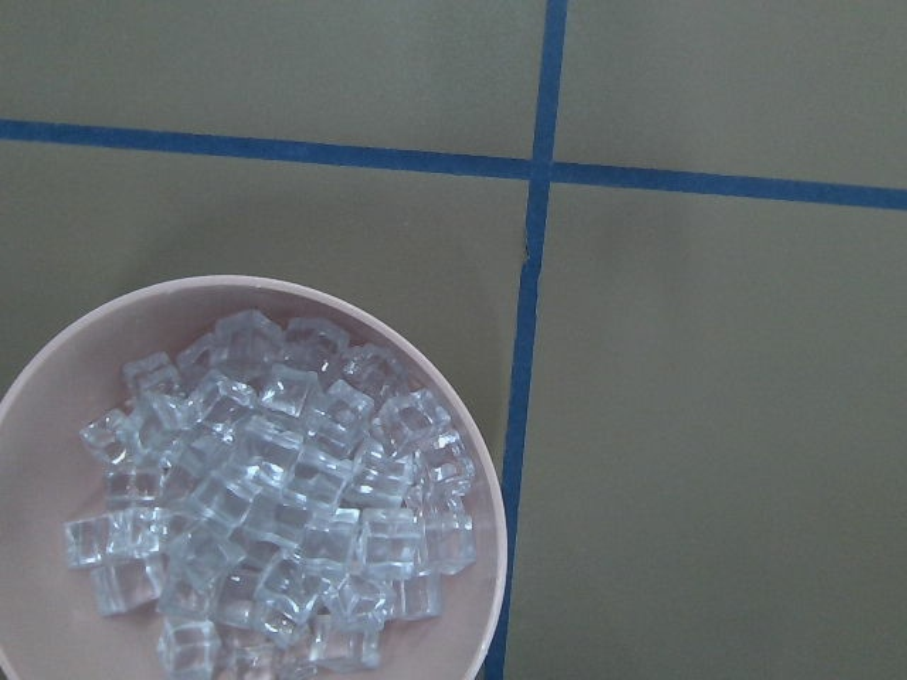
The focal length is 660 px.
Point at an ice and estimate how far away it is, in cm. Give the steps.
Location: (131, 584)
Edge pixels: (95, 592), (163, 578)
Apparent size = √((163 - 95)² + (592 - 578)²) = 69 px
Physical size ≈ 3.0 cm
Distance = focal length · physical size / apparent size = 660 · 3.0 / 69 = 28.7 cm
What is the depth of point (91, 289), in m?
0.334
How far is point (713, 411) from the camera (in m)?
0.331
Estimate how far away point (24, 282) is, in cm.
33.5
